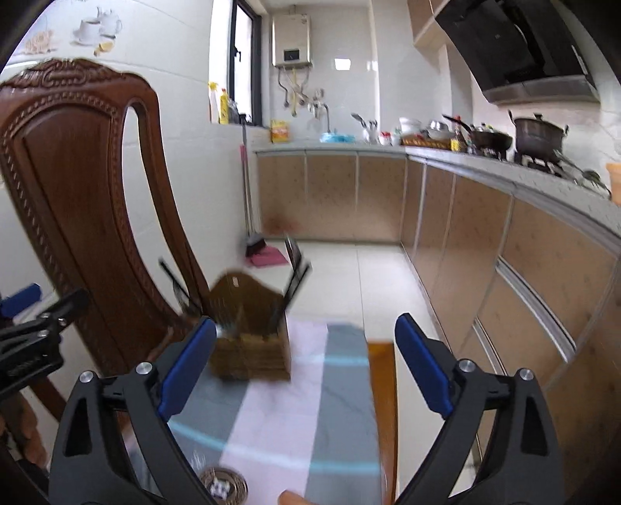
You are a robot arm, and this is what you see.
Depth estimate for the spot at pixel (314, 119), please. Give it in inches.
Answer:
75.5
Give an estimate of the distance between the spot at pixel (359, 309) and the spot at pixel (378, 362). Give it in inches.
Answer:
31.3
Depth of the spot at pixel (156, 74) from the viewer in inches?
Answer:
22.1
